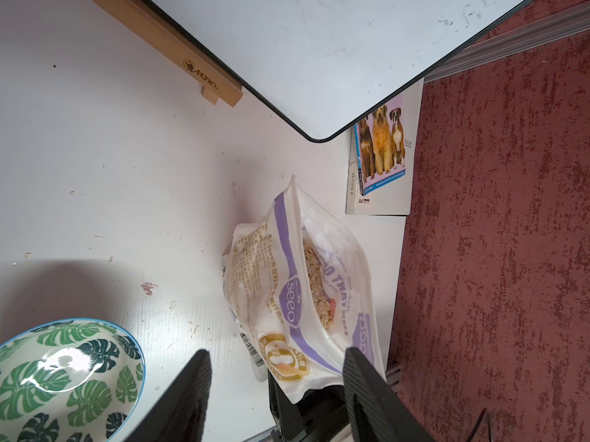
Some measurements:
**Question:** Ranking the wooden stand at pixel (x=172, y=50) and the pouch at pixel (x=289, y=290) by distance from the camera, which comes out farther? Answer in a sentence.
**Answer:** Measured from the camera, the farther of the wooden stand at pixel (x=172, y=50) and the pouch at pixel (x=289, y=290) is the wooden stand.

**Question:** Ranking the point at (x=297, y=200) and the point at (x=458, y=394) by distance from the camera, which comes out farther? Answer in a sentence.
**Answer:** Measured from the camera, the farther of the point at (x=297, y=200) and the point at (x=458, y=394) is the point at (x=458, y=394).

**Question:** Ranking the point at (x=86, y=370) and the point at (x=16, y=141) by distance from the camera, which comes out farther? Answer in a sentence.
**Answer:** Measured from the camera, the farther of the point at (x=86, y=370) and the point at (x=16, y=141) is the point at (x=86, y=370).

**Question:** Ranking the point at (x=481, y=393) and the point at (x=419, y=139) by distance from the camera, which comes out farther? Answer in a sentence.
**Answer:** Measured from the camera, the farther of the point at (x=481, y=393) and the point at (x=419, y=139) is the point at (x=419, y=139).

